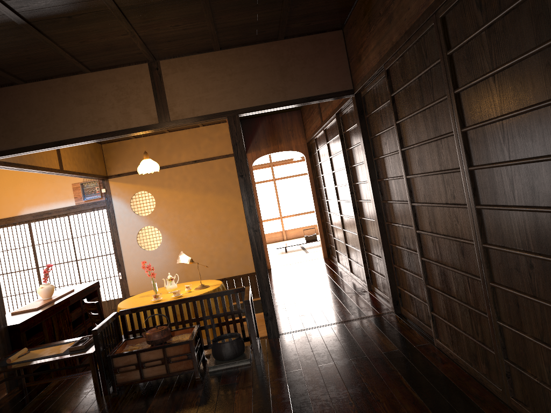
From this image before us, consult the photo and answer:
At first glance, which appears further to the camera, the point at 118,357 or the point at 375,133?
the point at 375,133

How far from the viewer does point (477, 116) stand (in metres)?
2.20

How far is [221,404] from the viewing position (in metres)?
3.03

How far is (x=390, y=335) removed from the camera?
3.72 metres

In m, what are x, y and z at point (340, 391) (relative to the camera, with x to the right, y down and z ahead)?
(0.39, 1.21, 2.89)

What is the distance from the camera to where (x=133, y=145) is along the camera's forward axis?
8.04 metres

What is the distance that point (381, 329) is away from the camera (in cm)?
391

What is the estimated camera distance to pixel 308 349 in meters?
3.76

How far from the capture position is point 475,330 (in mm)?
2655

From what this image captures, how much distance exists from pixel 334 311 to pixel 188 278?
3.91 m

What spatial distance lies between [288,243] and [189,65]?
6.68 m

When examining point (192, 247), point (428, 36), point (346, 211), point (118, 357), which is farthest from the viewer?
point (192, 247)

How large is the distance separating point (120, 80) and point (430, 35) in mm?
2749

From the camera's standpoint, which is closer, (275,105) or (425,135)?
(425,135)

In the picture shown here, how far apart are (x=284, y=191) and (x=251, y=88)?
40.7ft

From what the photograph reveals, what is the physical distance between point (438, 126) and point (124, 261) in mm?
6542

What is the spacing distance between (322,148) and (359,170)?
1.91 m

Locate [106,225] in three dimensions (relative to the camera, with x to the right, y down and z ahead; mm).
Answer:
(-3845, 748, 10837)

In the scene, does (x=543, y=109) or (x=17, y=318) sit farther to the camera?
(x=17, y=318)

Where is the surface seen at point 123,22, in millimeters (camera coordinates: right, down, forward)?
(-1036, -1162, 3251)

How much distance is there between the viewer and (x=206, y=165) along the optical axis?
8084 mm

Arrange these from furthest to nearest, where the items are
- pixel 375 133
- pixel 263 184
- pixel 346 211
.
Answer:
pixel 263 184, pixel 346 211, pixel 375 133

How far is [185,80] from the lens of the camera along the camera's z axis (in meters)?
4.22
